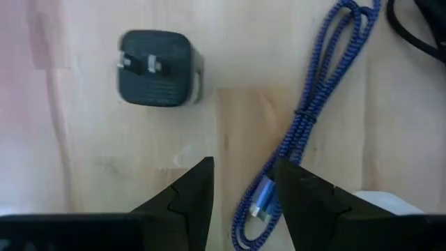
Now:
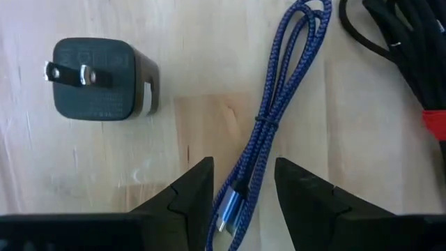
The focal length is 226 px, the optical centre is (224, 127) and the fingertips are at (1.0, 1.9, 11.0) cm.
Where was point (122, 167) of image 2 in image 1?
[166, 151]
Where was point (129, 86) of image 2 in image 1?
[183, 76]
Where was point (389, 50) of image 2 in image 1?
[437, 48]
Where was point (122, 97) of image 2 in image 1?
[177, 85]
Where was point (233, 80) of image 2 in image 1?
[274, 75]
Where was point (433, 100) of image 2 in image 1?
out of view
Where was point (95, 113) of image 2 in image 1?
[153, 100]
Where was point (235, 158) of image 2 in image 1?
[272, 149]
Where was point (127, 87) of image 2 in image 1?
[182, 77]
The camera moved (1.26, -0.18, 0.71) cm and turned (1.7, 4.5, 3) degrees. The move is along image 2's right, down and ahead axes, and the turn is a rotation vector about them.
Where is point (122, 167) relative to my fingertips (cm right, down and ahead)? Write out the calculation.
In image 1: (166, 151)
Lens distortion: small
Corrected for the turn = (166, 151) rotated by (-1.7, -4.5, -3) degrees = (148, 162)
Parallax in x = 148 - 122 = 26 px
Pixels from centre = 148 - 224 = -76 px
Depth = (focal length × move right - pixels from centre × move ahead) / parallax = (226 × 1.26 - (-76) × 0.71) / 26 = (284.76 - (-53.96)) / 26 = 338.72 / 26 = 13.0 cm
Right of the camera = (x - centre x) × depth / focal length = (122 - 224) × 13.0 / 226 = -5.9 cm
Down from the camera = (y - centre y) × depth / focal length = (167 - 127) × 13.0 / 226 = 2.3 cm
Offset = (right, down, depth) - fingertips = (-5.9, 2.3, 13.0) - (1.0, 1.9, 11.0) = (-6.9, 0.4, 2.0) cm
Would the fingertips close on that exact spot? no
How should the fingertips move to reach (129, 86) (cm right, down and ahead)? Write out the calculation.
In image 1: (183, 76)
Lens distortion: small
Corrected for the turn = (183, 76) rotated by (-1.7, -4.5, -3) degrees = (162, 85)
Parallax in x = 162 - 129 = 33 px
Pixels from centre = 162 - 224 = -62 px
Depth = (focal length × move right - pixels from centre × move ahead) / parallax = (226 × 1.26 - (-62) × 0.71) / 33 = (284.76 - (-44.02)) / 33 = 328.78 / 33 = 10.0 cm
Right of the camera = (x - centre x) × depth / focal length = (129 - 224) × 10.0 / 226 = -4.2 cm
Down from the camera = (y - centre y) × depth / focal length = (86 - 127) × 10.0 / 226 = -1.8 cm
Offset = (right, down, depth) - fingertips = (-4.2, -1.8, 10.0) - (1.0, 1.9, 11.0) = (-5.2, -3.7, -1.0) cm
Would the fingertips close on that exact spot? no
